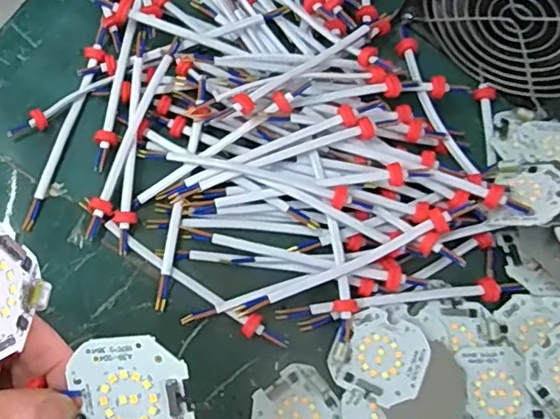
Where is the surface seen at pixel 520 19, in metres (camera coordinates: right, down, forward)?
(0.132, -0.109, 0.352)

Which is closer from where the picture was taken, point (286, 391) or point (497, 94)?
point (286, 391)

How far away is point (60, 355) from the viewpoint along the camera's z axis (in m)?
0.215

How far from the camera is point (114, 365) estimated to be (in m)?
0.211

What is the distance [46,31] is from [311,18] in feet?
0.573

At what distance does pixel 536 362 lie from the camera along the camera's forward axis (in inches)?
13.17

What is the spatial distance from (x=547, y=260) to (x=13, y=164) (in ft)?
1.032

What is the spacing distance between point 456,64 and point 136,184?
9.04 inches

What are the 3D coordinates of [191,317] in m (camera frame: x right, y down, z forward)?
(-0.051, 0.059, 0.318)

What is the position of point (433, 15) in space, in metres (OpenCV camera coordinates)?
(0.094, -0.124, 0.383)

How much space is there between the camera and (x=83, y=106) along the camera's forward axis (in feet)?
1.130

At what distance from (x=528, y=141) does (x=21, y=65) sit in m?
0.325

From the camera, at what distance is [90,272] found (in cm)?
31.9

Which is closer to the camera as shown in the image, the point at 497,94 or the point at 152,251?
the point at 152,251

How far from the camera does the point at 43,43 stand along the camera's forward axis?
1.163 ft

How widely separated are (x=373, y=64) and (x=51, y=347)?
25.1cm

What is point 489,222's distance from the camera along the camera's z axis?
1.163 ft

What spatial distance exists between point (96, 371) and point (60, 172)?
0.158 m

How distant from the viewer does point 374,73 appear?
364 mm

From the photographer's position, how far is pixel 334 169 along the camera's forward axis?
34.6 cm
